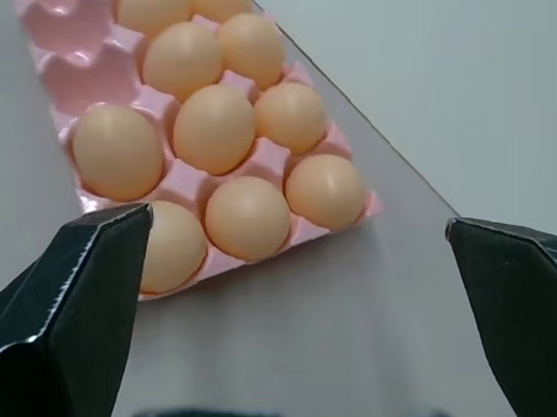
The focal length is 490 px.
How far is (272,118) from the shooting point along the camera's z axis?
9.43 inches

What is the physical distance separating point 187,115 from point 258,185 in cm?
5.0

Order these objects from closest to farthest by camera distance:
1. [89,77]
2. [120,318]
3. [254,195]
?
[120,318]
[254,195]
[89,77]

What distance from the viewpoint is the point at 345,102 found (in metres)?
0.313

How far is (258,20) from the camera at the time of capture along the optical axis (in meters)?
0.265

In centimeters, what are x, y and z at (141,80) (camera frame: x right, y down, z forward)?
(-7.4, -6.9, 25.6)

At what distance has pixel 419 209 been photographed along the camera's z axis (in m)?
0.277

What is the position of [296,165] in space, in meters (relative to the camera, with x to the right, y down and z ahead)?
(0.009, -0.021, 0.240)

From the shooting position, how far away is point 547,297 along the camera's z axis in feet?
0.233

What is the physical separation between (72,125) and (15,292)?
177 mm

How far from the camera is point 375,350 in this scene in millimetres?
224

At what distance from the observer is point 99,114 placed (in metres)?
0.210

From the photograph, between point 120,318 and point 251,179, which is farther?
point 251,179

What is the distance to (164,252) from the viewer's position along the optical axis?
0.191 m

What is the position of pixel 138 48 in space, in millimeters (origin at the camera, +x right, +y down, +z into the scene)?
(-75, -86, 254)

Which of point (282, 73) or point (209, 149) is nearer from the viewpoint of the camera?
point (209, 149)

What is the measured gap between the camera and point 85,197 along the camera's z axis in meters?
0.206

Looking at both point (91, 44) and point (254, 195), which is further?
point (91, 44)

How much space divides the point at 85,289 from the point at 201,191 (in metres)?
0.154

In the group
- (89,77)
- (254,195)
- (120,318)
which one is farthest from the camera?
(89,77)

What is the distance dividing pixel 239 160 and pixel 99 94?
0.089 m

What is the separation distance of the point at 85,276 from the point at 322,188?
169mm

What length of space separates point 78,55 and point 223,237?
15.2 centimetres
